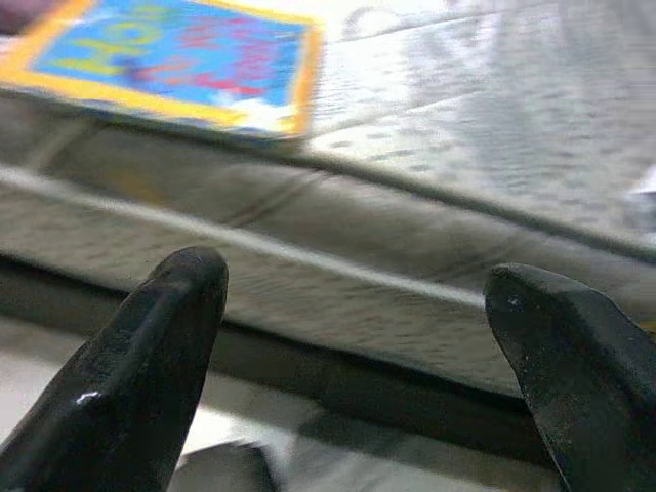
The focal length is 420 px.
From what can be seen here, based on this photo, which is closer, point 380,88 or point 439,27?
point 380,88

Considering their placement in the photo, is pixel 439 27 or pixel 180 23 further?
pixel 439 27

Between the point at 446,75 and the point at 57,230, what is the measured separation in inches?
13.61

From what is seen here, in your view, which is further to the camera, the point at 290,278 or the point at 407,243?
the point at 290,278

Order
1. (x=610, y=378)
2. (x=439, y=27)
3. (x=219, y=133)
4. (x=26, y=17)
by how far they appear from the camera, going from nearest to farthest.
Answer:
(x=610, y=378) → (x=219, y=133) → (x=26, y=17) → (x=439, y=27)

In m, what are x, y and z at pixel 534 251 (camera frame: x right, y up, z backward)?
(0.133, -0.003, -0.268)

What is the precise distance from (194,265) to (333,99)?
24.7 centimetres

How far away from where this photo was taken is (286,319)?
1.225 feet

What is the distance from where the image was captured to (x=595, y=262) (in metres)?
0.267

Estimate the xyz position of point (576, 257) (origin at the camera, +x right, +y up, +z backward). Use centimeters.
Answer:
(16.0, -0.7, -26.7)

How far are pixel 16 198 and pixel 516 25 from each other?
0.485 m

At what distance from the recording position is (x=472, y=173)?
0.920 ft

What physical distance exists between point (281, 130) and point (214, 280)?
185mm

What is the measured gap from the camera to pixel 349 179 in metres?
0.268

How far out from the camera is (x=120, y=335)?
6.3 cm

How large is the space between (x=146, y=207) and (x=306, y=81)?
0.147m

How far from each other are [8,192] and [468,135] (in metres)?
0.344

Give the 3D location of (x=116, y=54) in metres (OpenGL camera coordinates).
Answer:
(-0.143, 0.128, -0.275)

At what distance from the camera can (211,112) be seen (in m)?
0.258

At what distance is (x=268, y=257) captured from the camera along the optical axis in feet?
0.976

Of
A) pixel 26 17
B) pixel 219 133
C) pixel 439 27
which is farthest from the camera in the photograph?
pixel 439 27

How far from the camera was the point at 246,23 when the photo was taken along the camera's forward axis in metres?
0.333

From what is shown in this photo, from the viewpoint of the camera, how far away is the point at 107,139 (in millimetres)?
267
